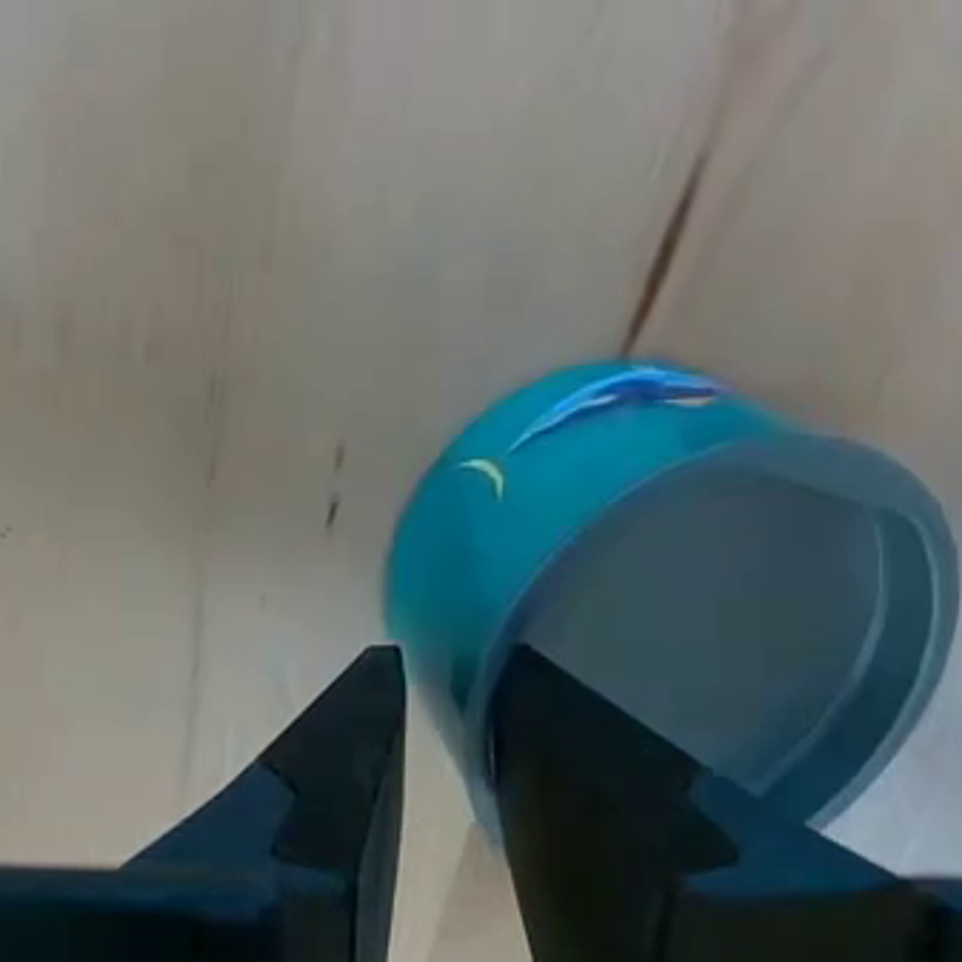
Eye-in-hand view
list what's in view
teal cup-like container, black gripper fingers, wooden surface
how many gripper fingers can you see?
two
do i go right to grab the teal can at <663, 615>?
yes
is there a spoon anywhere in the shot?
no
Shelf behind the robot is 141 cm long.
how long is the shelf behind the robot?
141 cm
the depth at the teal can at <663, 615>, in centimeters? Just the number.
13.1
